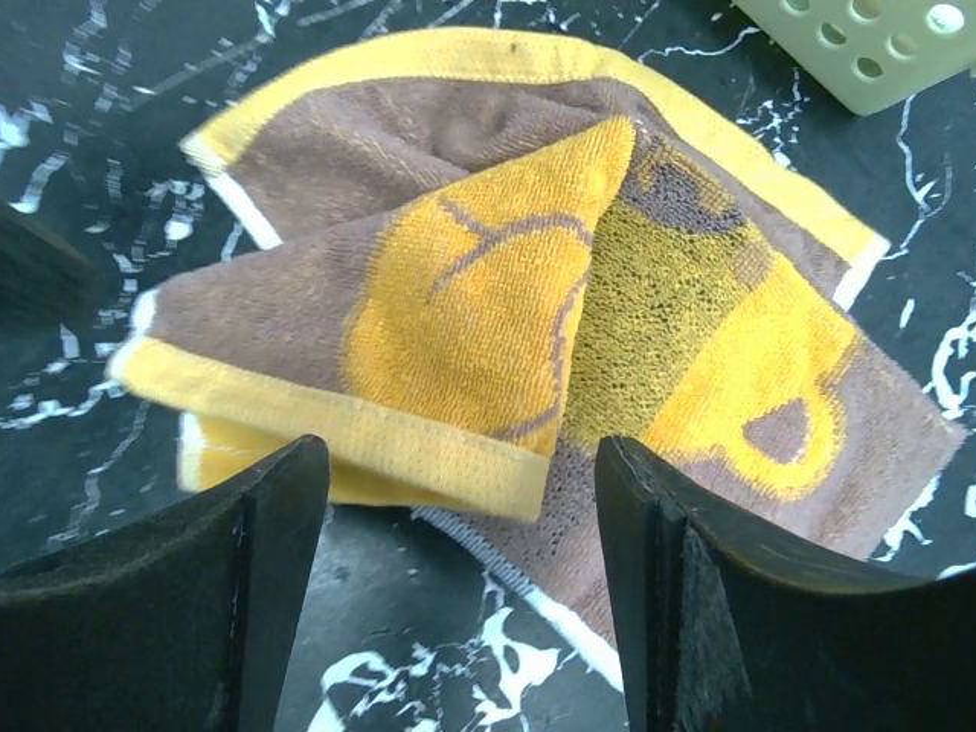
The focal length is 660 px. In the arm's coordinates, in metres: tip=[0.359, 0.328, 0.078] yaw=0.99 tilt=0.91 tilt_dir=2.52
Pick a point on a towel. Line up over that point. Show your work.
Towel: at (546, 275)
Going straight down, the gripper lands at: (459, 447)
Gap right in the picture ≈ 0.021 m
Gap up in the picture ≈ 0.041 m
Picture right, in the arm's axes = (cos(yaw), sin(yaw)) = (cos(0.99), sin(0.99)) = (0.549, 0.836)
Picture up, in the arm's axes = (-sin(yaw), cos(yaw)) = (-0.836, 0.549)
Move = gap right × picture right + gap up × picture up = 0.021 × (0.549, 0.836) + 0.041 × (-0.836, 0.549) = (-0.023, 0.040) m
New position = tip + move = (0.359, 0.328) + (-0.023, 0.040) = (0.336, 0.368) m
Distance to move = √((-0.023)² + 0.040²) = 0.046 m
Lined up to begin with (within 0.02 m)? 0.046 ≥ 0.02, so no
